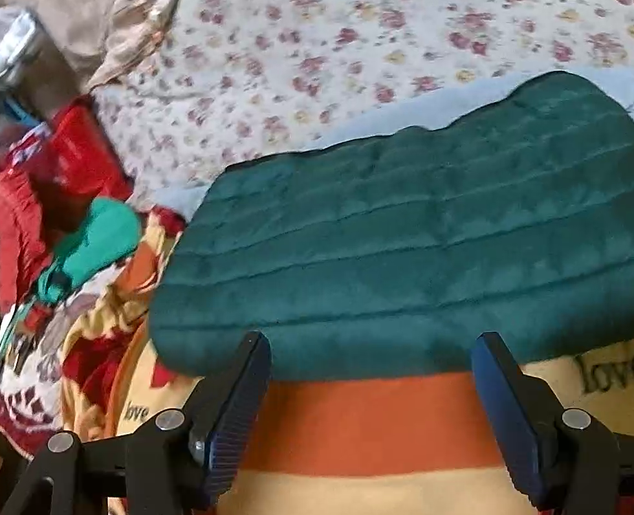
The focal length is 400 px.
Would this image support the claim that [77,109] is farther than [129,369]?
Yes

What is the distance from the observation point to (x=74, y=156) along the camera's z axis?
73.7 cm

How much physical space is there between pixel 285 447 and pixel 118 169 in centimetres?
76.9

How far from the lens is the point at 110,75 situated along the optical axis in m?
0.749

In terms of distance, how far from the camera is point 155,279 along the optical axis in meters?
0.621

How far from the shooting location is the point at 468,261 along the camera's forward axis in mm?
233

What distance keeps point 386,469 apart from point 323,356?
0.092 metres

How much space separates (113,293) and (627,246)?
62.6cm

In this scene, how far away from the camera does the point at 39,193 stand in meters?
0.665

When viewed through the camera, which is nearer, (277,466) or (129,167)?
(277,466)

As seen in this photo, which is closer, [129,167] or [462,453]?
[462,453]

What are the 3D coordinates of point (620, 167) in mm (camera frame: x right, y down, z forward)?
(200, -58, 204)

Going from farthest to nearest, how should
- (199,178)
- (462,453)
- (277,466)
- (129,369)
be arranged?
(199,178) → (129,369) → (277,466) → (462,453)

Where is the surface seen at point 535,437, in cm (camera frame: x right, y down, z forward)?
(4.1, 3.6, 6.3)

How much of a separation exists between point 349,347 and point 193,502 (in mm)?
198

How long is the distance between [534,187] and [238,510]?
0.342 metres

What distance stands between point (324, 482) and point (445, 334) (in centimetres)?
14.7

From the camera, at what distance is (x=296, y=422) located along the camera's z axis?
0.309 m

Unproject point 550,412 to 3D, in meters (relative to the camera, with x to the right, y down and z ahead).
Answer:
(0.048, 0.034, 0.069)

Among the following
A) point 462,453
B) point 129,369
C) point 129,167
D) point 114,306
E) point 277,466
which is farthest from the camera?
point 129,167

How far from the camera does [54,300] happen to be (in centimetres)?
57.7

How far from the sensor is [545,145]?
261mm

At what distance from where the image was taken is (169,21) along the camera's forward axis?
627 mm
